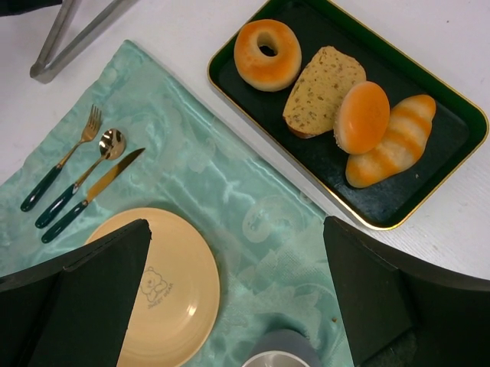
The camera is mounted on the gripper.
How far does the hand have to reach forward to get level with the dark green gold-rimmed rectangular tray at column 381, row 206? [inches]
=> 5 inches
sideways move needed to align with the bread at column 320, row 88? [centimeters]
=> 10 centimeters to the right
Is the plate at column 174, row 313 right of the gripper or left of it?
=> Left
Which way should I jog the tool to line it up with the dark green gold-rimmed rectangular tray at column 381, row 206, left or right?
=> Right
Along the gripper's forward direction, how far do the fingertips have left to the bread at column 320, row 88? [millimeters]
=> 242 millimeters
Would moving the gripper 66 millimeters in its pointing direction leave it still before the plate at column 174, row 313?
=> No
